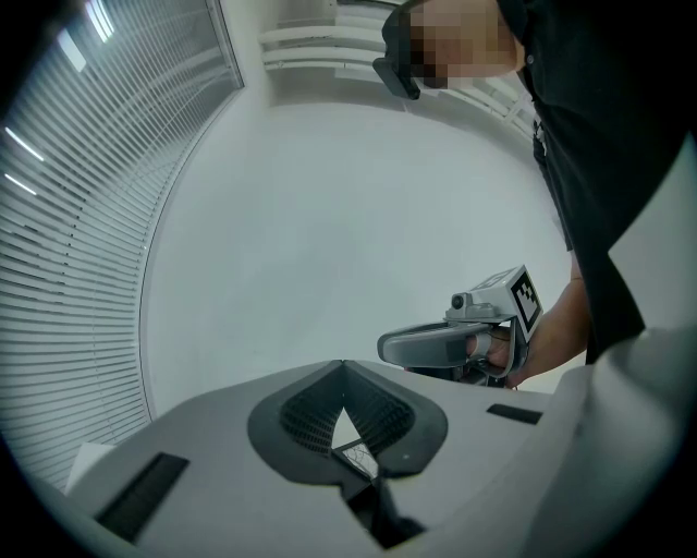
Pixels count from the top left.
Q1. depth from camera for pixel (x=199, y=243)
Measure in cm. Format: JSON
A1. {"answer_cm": 58.4}

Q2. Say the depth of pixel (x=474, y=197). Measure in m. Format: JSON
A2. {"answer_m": 0.787}

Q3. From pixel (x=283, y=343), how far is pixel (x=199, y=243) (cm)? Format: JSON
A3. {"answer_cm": 58.6}

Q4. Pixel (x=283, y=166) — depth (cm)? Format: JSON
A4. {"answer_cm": 72.3}

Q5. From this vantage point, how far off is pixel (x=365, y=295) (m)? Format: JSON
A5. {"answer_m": 0.669}

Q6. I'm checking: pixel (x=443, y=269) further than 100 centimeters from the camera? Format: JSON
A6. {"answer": false}

